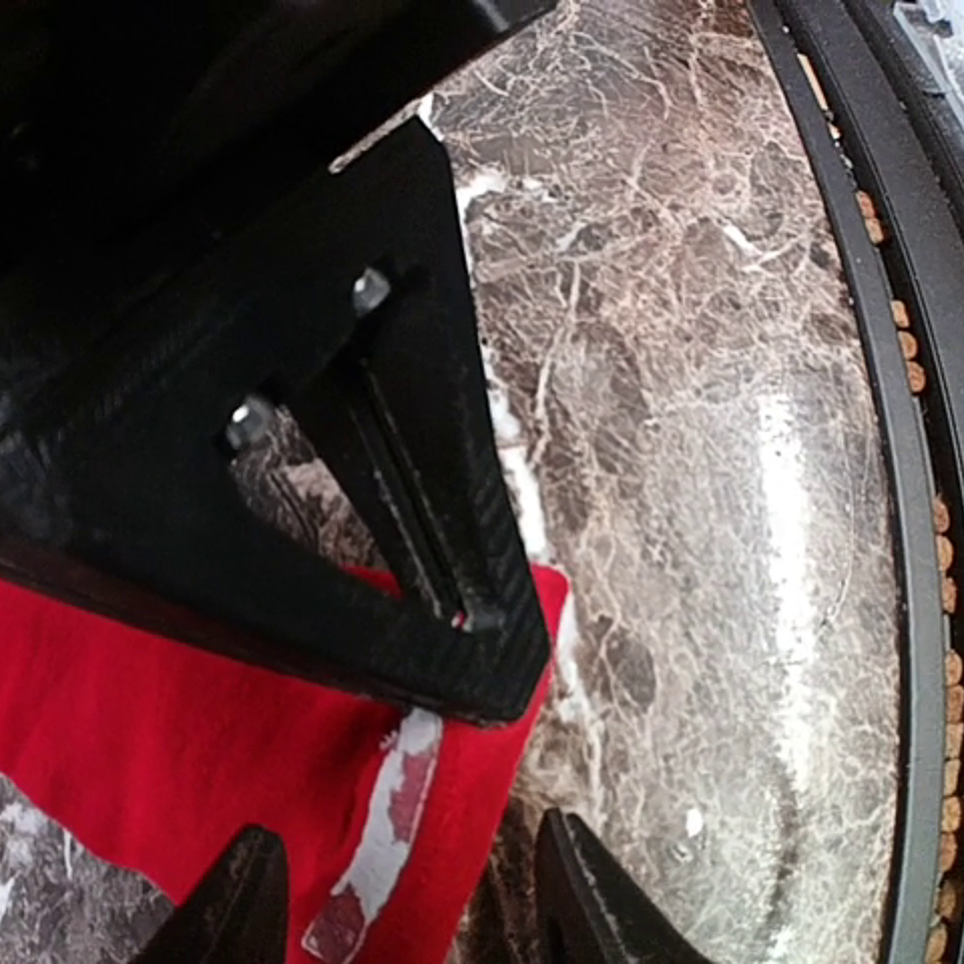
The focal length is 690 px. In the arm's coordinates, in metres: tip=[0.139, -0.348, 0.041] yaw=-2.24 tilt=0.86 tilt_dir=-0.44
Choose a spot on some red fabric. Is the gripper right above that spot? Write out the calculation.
Red fabric: at (155, 744)
Spot straight below the gripper: (430, 835)
Gap right in the picture ≈ -0.067 m
Gap up in the picture ≈ 0.016 m
Picture right, in the arm's axes = (cos(yaw), sin(yaw)) = (cos(-2.24), sin(-2.24)) = (-0.620, -0.784)
Picture up, in the arm's axes = (-sin(yaw), cos(yaw)) = (0.784, -0.620)
Move = gap right × picture right + gap up × picture up = -0.067 × (-0.620, -0.784) + 0.016 × (0.784, -0.620) = (0.054, 0.043) m
New position = tip + move = (0.139, -0.348) + (0.054, 0.043) = (0.193, -0.305) m
Length of the move = √(0.054² + 0.043²) = 0.069 m
Lined up (within 0.02 m)? 0.069 ≥ 0.02, so no
